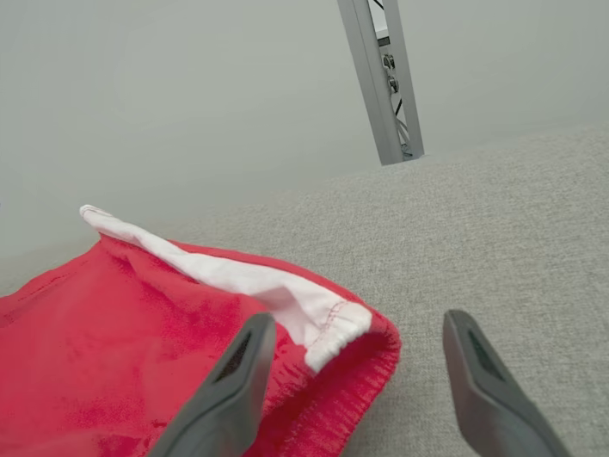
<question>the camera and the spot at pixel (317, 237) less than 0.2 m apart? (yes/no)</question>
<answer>no</answer>
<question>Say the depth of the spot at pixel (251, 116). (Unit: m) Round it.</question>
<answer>0.65</answer>
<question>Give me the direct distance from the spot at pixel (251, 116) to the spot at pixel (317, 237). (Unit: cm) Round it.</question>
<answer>43</answer>
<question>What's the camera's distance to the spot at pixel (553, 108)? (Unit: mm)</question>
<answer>558</answer>
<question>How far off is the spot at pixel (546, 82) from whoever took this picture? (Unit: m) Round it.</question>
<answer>0.54</answer>
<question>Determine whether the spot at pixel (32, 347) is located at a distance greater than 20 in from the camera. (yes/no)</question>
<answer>no</answer>
